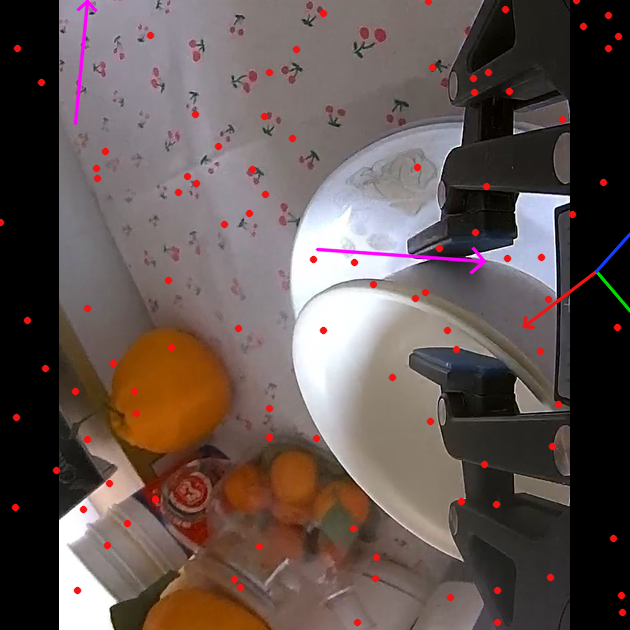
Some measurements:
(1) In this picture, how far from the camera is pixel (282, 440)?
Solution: Roughly 38.7cm from the viewpoint.
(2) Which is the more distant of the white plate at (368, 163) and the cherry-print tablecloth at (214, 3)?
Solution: the cherry-print tablecloth
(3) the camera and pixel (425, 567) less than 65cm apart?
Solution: yes
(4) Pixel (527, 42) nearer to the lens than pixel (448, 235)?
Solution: yes
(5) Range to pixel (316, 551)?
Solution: 34.1cm, roughly.
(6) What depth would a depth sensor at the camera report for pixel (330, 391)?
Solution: I'd say 16.9cm.
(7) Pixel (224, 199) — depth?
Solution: Estimated at 30.4cm.
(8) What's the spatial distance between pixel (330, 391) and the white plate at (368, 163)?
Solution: It's about 8.6cm.
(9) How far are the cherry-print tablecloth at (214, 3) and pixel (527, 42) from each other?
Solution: They're about 23.6cm apart.
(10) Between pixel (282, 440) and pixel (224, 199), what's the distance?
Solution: Looks like 19.4cm.
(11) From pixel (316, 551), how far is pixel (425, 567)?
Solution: That's roughly 10.4cm.
